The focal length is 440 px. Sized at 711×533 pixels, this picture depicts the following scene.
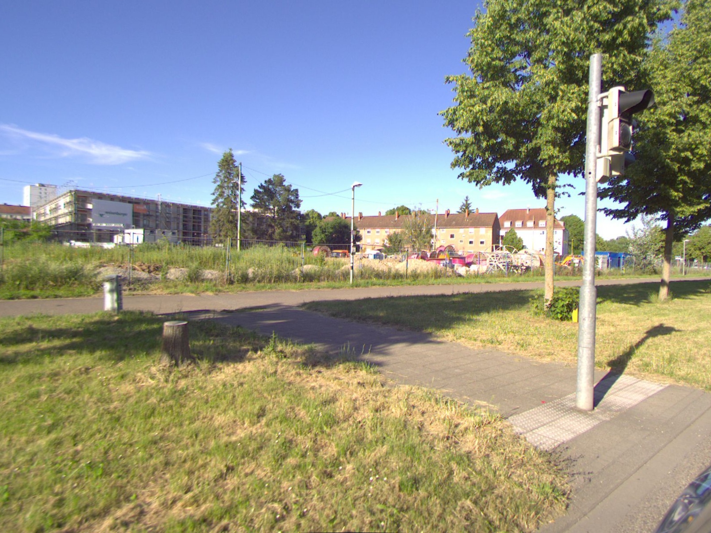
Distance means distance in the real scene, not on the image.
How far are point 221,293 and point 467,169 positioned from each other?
342 inches

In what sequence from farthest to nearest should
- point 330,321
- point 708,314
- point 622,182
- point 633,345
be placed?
point 622,182
point 708,314
point 330,321
point 633,345

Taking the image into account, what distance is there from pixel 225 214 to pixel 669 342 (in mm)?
76741

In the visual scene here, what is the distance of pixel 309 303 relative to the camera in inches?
486

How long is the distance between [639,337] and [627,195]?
14523 mm

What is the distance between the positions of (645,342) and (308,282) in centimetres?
1325

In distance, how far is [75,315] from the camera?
865cm

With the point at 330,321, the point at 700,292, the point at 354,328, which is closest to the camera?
the point at 354,328

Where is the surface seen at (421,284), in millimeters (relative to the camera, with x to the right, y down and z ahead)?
(3281, 837, 22128)

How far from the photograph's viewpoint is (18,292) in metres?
12.2

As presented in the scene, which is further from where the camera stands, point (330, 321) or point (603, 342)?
point (330, 321)

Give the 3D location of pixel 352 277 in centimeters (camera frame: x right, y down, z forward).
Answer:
(-14, 52, 2192)

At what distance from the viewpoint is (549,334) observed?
332 inches

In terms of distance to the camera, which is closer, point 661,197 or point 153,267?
point 661,197

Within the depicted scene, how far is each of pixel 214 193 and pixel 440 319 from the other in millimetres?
75628

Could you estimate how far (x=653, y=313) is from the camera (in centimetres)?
1356

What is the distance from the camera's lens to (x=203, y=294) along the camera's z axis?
14.4m

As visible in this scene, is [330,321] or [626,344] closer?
[626,344]

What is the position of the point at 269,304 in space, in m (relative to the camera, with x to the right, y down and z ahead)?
(-2.45, 1.02, 12.52)

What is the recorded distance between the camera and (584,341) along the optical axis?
779cm

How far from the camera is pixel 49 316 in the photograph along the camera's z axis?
8.72 metres

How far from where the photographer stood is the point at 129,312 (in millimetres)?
9041

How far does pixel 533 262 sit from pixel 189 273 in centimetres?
3054
